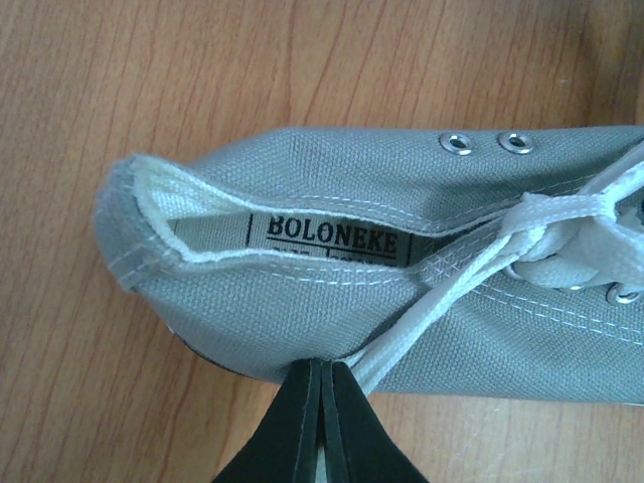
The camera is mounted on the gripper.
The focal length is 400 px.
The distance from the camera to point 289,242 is 10.9cm.
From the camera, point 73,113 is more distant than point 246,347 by 4.1cm.
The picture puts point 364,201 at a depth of 10.0cm.
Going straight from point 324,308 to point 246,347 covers 2.0cm.
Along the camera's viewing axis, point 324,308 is 8.7cm out.
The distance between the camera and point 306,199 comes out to 9.9cm.
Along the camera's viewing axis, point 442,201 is 10.0cm out.
